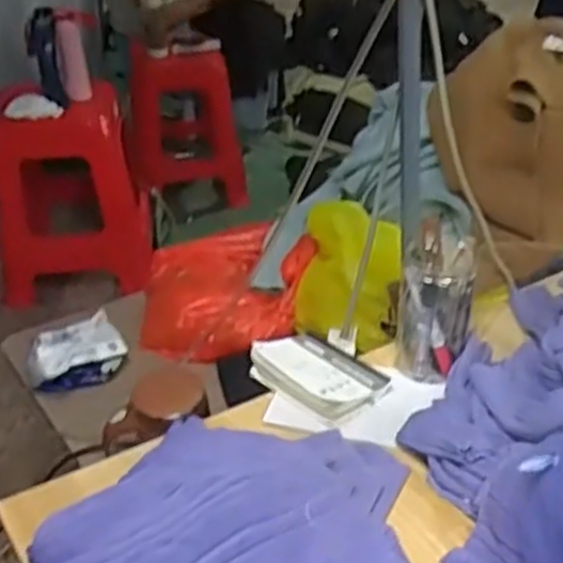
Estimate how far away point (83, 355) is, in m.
1.15
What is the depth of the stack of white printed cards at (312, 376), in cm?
92.6
